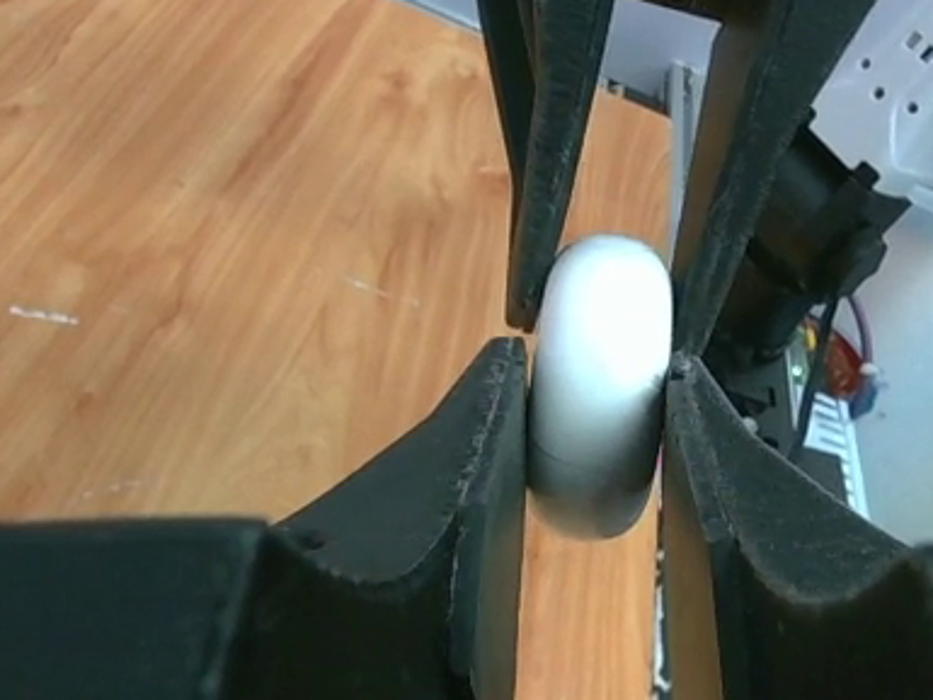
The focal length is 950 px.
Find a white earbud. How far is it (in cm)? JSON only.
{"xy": [602, 325], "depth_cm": 13.4}
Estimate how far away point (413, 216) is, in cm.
54.8
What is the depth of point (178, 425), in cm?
39.3
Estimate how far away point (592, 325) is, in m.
0.13
